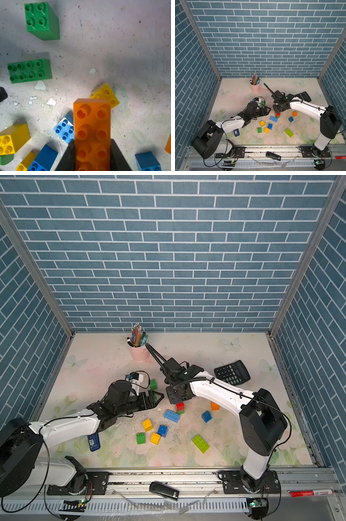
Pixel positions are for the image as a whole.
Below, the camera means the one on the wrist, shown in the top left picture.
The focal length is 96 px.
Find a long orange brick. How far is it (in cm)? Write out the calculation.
Location: (92, 118)
Endpoints: (74, 134), (110, 134)
Apparent size = 110 - 74 = 36 px
True size: about 2.9 cm
Depth = focal length * true size / apparent size = 96 * 2.9 / 36 = 7.7 cm
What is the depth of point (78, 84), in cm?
17.8
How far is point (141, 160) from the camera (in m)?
0.175
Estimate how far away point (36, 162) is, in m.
0.159
